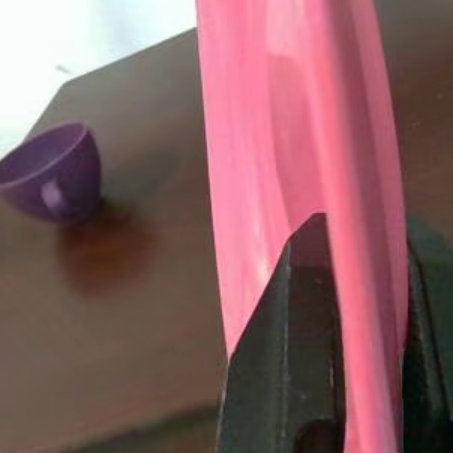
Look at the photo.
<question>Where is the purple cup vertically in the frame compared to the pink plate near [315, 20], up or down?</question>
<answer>Down.</answer>
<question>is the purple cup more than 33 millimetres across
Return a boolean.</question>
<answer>True</answer>
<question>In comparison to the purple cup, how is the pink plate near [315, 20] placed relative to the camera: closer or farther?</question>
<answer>Closer.</answer>
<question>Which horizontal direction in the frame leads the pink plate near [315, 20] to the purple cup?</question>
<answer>Left.</answer>
